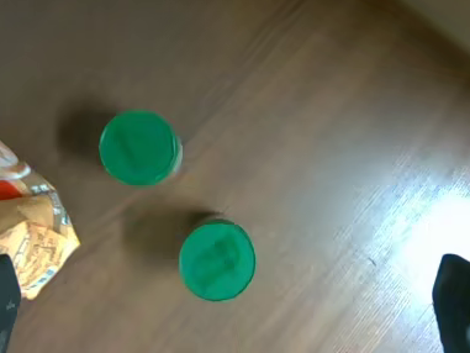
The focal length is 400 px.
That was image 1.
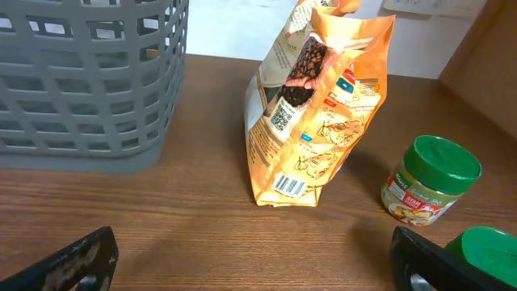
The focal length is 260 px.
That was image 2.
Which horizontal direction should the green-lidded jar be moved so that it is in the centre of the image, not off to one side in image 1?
right
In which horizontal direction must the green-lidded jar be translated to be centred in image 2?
left
